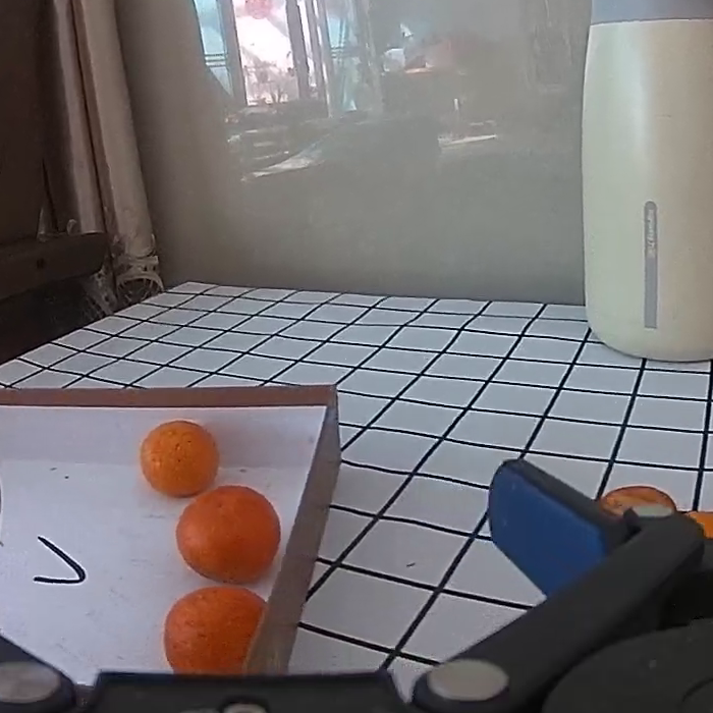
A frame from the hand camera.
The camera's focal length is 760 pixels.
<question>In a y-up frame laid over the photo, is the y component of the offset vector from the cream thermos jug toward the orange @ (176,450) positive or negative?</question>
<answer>negative</answer>
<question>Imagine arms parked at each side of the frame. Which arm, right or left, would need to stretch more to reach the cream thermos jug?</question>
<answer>left</answer>
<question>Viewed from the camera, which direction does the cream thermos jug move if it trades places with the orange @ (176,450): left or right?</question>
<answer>left</answer>
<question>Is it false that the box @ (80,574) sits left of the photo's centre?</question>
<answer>no</answer>
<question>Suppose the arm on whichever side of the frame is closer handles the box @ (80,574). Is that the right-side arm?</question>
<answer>no</answer>
